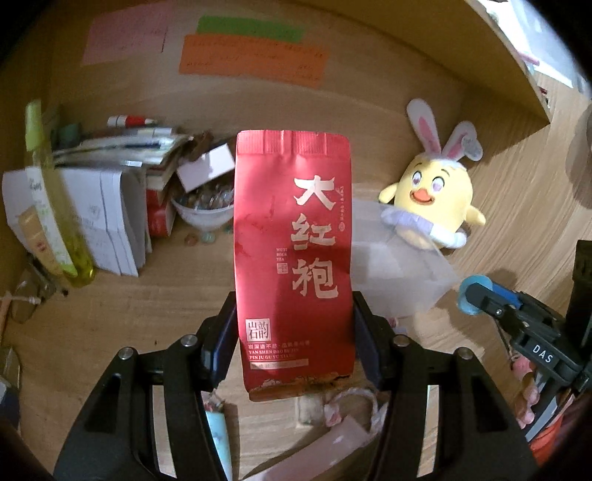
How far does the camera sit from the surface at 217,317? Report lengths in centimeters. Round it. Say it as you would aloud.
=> nine centimetres
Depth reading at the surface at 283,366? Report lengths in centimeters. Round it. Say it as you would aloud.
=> nine centimetres
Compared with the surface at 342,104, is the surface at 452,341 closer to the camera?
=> yes
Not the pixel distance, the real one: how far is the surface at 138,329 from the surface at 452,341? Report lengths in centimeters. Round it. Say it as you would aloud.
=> thirty-nine centimetres
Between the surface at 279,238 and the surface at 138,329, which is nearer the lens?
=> the surface at 279,238
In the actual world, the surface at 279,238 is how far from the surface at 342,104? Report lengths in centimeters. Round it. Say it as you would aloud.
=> thirty-two centimetres
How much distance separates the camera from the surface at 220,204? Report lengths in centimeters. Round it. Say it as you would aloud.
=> twenty-seven centimetres
